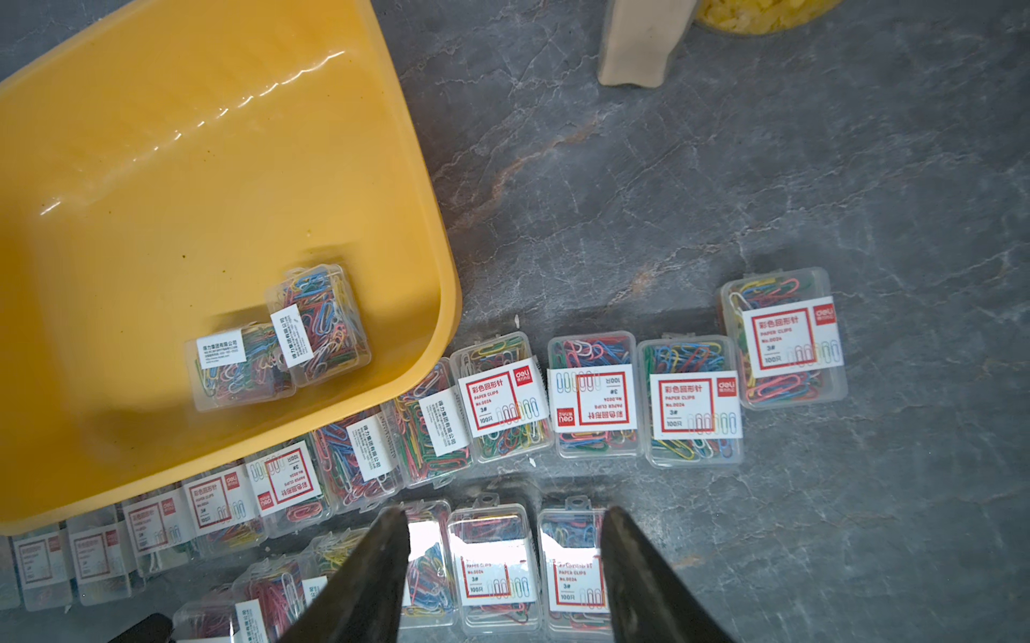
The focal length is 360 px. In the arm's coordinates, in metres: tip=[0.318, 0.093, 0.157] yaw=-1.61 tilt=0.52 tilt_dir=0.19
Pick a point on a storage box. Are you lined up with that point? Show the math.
Storage box: at (167, 167)
Where the gripper would land: (533, 420)
Offset right in the image ≈ -0.284 m
Offset up in the image ≈ 0.168 m
Image right, in the arm's axes = (cos(yaw), sin(yaw)) = (cos(-1.61), sin(-1.61)) = (-0.039, -0.999)
Image up, in the arm's axes = (-sin(yaw), cos(yaw)) = (0.999, -0.039)
Move = offset right × image right + offset up × image up = -0.284 × (-0.039, -0.999) + 0.168 × (0.999, -0.039) = (0.179, 0.277) m
New position = tip + move = (0.318, 0.093) + (0.179, 0.277) = (0.497, 0.370) m
Length of the move = √(0.179² + 0.277²) = 0.330 m
Lined up (within 0.02 m)? 0.330 ≥ 0.02, so no
